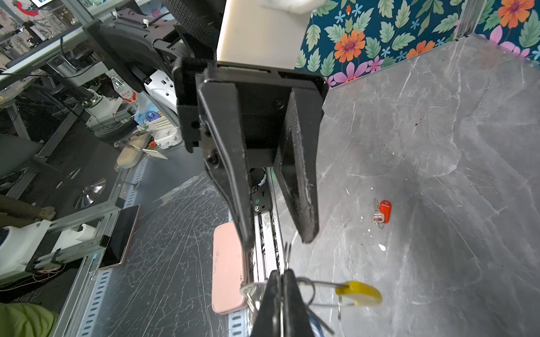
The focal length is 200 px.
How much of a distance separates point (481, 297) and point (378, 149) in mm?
303

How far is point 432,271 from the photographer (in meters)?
0.323

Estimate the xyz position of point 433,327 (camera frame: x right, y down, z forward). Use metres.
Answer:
(0.245, 0.225, 0.290)

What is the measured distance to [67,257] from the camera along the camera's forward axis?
0.616m

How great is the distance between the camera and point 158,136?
30.15 inches

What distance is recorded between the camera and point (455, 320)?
0.285m

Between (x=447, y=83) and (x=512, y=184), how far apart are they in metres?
0.301

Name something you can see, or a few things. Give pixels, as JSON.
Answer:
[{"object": "large thin grey wire keyring", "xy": [327, 284]}]

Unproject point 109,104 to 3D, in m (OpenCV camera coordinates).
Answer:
(-0.798, -0.304, 1.047)

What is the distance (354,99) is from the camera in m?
0.599

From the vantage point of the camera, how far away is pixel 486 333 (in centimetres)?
26.7

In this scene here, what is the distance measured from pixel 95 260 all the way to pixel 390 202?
777 millimetres

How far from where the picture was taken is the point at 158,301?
0.459m

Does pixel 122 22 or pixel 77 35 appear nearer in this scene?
pixel 122 22

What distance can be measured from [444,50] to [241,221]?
0.826 metres

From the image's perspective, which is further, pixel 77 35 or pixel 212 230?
pixel 77 35

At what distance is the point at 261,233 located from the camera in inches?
18.36

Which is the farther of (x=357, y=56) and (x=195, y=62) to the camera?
(x=357, y=56)
